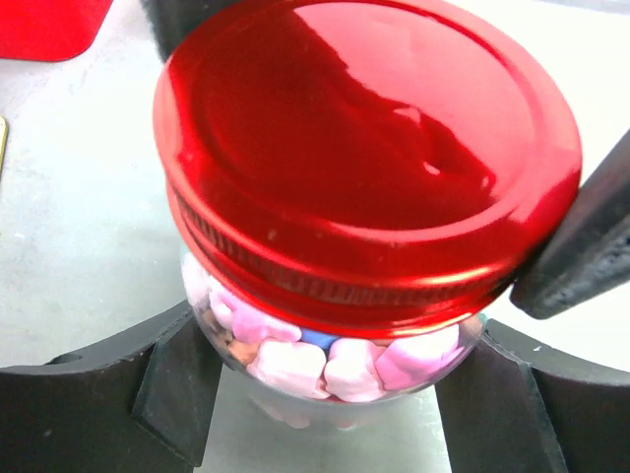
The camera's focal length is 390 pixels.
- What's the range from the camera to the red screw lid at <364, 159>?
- Roughly 2.1 in.
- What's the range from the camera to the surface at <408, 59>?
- Roughly 2.4 in.
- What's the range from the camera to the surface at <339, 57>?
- Roughly 2.4 in.
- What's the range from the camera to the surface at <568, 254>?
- Roughly 2.1 in.
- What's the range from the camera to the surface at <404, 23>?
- Roughly 2.5 in.
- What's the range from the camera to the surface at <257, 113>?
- Roughly 2.2 in.
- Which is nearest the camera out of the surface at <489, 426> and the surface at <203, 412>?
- The surface at <489, 426>, by the look of it.
